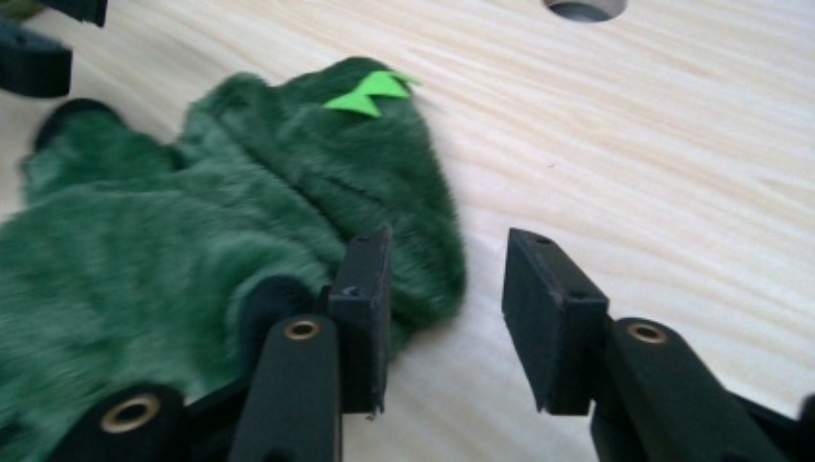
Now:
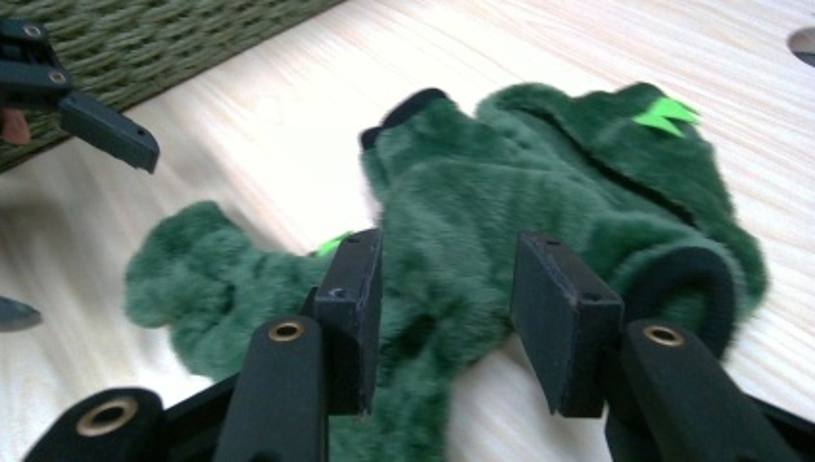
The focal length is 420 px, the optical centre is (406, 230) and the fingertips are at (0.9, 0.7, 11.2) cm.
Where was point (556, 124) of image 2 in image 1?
[255, 120]
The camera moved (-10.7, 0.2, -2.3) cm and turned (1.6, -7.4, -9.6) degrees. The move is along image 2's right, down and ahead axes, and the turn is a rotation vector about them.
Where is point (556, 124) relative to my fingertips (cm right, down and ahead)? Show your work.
Same point in image 1: (255, 120)
Lens distortion: small
Without the rotation = (255, 120) rotated by (-1.6, 7.4, 9.6) degrees = (333, 118)
Shift in x = 333 - 556 = -223 px
Pixels from centre = 333 - 406 = -73 px
Depth = (focal length * move right - pixels from centre * move ahead) / shift = (420 * (-10.7) - (-73) * (-2.3)) / (-223) = (-4494 - 167.9) / (-223) = -4661.9 / (-223) = 20.9 cm
Right of the camera = (x - centre x) * depth / focal length = (556 - 406) * 20.9 / 420 = 7.5 cm
Down from the camera = (y - centre y) * depth / focal length = (124 - 230) * 20.9 / 420 = -5.3 cm
From the fingertips = (right, down, depth) - fingertips = (7.5, -5.3, 20.9) - (0.9, 0.7, 11.2) = (6.6, -6.0, 9.7) cm
Between the fingers? no
